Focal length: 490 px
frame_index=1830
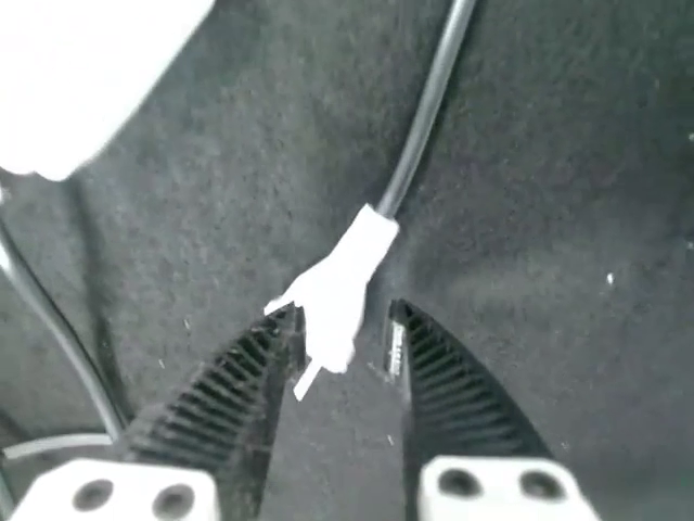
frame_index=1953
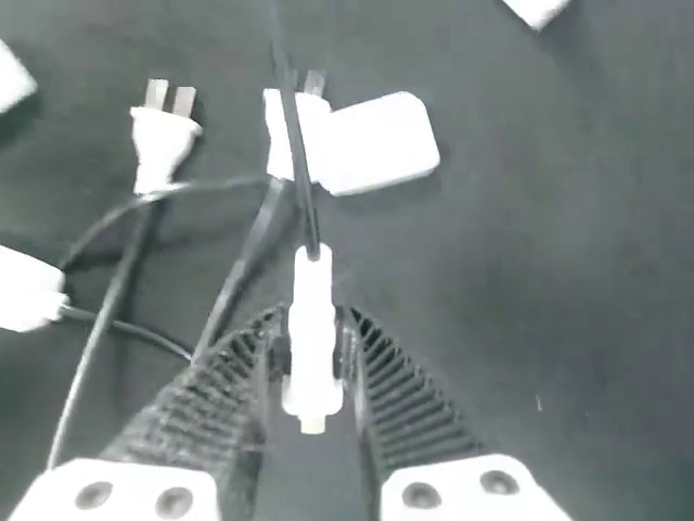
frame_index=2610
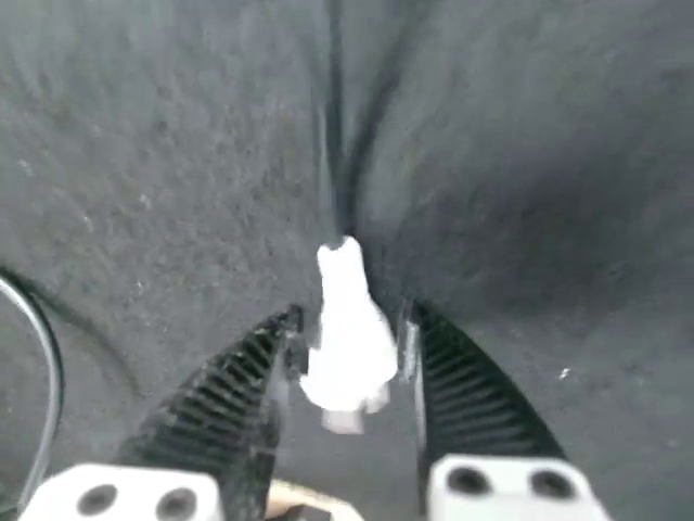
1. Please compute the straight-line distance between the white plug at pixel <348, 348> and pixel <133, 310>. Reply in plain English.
Approximately 0.060 m.
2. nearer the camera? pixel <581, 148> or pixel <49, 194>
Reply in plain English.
Pixel <581, 148> is the nearer one.
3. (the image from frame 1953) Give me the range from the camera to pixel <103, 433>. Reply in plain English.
About 0.220 m from the camera.
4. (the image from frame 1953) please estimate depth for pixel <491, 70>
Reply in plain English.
0.225 m from the camera.
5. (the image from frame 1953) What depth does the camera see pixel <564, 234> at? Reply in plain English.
Maybe 0.222 m.
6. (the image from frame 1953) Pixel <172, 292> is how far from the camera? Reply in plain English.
0.222 m.
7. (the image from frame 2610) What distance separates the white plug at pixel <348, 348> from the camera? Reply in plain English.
About 0.118 m.
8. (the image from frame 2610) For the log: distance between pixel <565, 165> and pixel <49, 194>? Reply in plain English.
About 0.111 m, straight-line.
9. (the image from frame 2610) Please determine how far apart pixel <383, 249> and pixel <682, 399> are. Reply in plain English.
Around 0.092 m.
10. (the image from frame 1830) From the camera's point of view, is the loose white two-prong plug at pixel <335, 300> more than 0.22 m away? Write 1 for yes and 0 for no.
0
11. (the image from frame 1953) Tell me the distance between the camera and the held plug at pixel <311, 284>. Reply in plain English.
About 0.130 m from the camera.
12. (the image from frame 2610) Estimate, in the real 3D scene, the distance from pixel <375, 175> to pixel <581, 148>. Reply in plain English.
Around 0.039 m.
